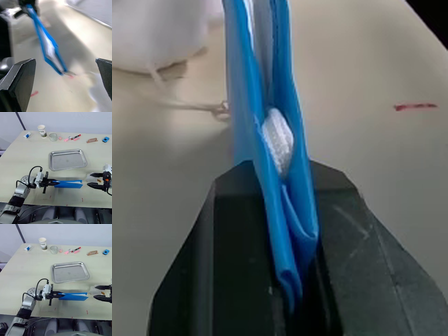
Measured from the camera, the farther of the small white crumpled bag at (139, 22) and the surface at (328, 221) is the small white crumpled bag at (139, 22).
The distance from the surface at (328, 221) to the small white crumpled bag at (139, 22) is 24 cm.
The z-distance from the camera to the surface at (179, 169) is 22 cm.
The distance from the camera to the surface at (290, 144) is 8 cm.
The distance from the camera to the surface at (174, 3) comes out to 29 cm.
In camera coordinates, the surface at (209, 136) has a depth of 24 cm.
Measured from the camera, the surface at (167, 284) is 7 cm away.
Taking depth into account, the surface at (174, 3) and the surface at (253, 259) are 25 cm apart.
